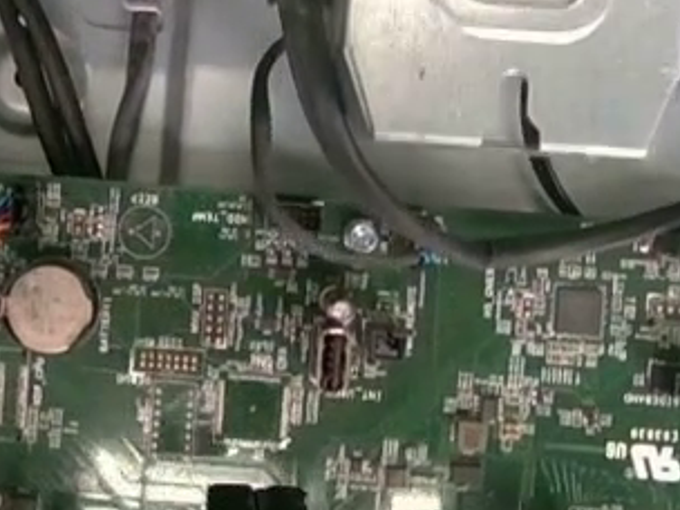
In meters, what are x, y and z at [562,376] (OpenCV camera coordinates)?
(0.051, 0.028, 0.219)

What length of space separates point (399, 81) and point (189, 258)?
0.308 ft

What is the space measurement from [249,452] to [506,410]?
0.061 meters

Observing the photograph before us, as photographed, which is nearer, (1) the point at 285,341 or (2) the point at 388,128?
(2) the point at 388,128

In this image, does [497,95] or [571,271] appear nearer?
[497,95]

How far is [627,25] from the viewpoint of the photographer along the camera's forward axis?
0.130 m

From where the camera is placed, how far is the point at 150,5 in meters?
0.210

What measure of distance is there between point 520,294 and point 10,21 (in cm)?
13.8

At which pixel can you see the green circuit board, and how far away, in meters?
(233,392), 0.210 meters

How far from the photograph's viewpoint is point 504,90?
129 millimetres

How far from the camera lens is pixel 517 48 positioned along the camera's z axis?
12.8cm

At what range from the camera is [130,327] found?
0.206 m

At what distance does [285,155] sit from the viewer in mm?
220

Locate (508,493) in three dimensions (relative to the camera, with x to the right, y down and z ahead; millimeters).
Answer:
(38, 55, 219)

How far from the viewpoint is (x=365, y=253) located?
211 millimetres

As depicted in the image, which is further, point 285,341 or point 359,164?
point 285,341

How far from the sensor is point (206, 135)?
21.8 cm
